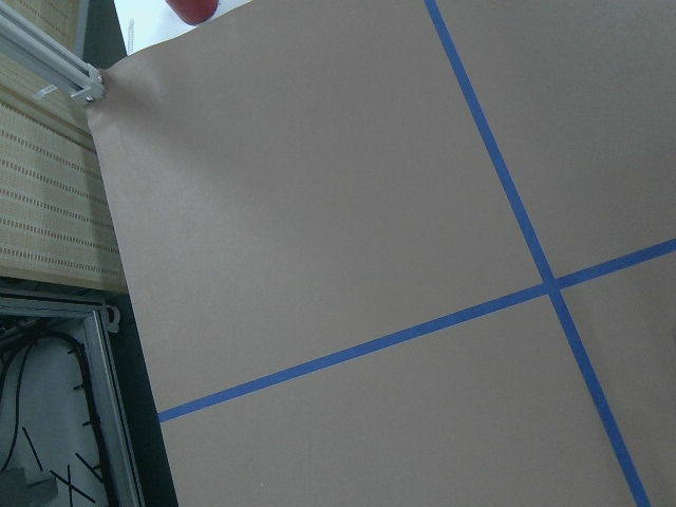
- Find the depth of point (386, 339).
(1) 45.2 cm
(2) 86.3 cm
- (1)
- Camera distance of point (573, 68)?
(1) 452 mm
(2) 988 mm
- (1)
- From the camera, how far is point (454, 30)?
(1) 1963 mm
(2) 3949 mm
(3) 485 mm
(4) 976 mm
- (3)
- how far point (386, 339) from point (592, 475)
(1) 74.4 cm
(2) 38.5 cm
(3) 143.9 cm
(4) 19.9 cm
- (4)
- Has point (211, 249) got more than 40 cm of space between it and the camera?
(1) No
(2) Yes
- (2)
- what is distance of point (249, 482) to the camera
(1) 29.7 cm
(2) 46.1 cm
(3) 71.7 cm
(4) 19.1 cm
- (2)
